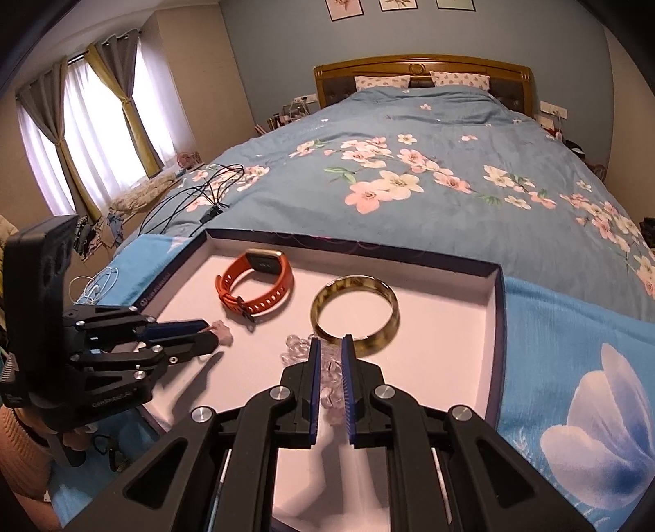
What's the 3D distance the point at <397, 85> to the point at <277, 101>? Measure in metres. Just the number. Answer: 1.33
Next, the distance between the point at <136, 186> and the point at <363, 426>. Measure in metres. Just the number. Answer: 2.63
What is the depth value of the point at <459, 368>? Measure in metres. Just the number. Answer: 0.13
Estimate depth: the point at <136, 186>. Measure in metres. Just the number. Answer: 1.71
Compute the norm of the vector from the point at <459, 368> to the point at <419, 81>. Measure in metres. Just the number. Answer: 2.01
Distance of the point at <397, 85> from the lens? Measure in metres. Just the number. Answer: 1.35
